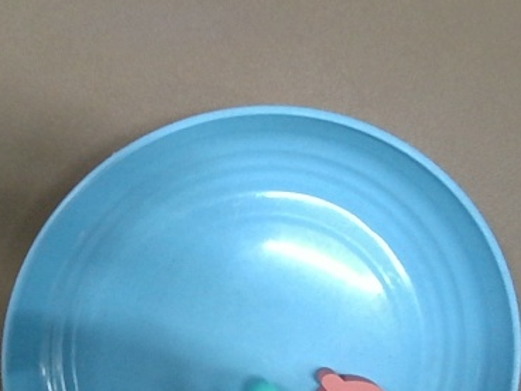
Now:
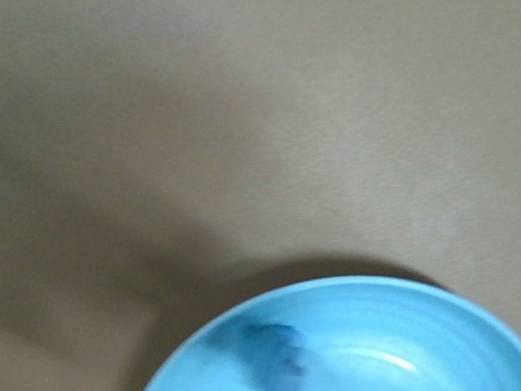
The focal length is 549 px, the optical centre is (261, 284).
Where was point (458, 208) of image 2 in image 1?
[316, 35]
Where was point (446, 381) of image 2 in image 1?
[359, 231]
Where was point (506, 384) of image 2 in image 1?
[422, 216]
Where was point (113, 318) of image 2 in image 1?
out of view
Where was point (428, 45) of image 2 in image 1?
out of view
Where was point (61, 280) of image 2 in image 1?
out of view
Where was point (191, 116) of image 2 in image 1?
out of view
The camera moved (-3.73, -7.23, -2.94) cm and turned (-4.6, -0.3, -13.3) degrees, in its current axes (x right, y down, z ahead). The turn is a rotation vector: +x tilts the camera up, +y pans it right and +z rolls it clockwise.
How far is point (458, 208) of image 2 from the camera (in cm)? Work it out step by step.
Match in image 1: (316, 35)
Lens distortion: small
Corrected for the turn = (316, 35) rotated by (4.6, 0.3, 13.3) degrees = (384, 1)
Parallax in y = 1 - 208 = -207 px
Pixels from centre = 1 - 284 = -283 px
Depth = (focal length * move down - pixels from centre * move ahead) / parallax = (549 * (-7.23) - (-283) * (-2.94)) / (-207) = (-3969.27 - 832.02) / (-207) = -4801.29 / (-207) = 23.2 cm
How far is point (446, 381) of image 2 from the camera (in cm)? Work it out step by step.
Match in image 1: (359, 231)
Lens distortion: small
Corrected for the turn = (359, 231) rotated by (4.6, 0.3, 13.3) degrees = (378, 211)
Parallax in y = 211 - 381 = -170 px
Pixels from centre = 211 - 284 = -73 px
Depth = (focal length * move down - pixels from centre * move ahead) / parallax = (549 * (-7.23) - (-73) * (-2.94)) / (-170) = (-3969.27 - 214.62) / (-170) = -4183.89 / (-170) = 24.6 cm
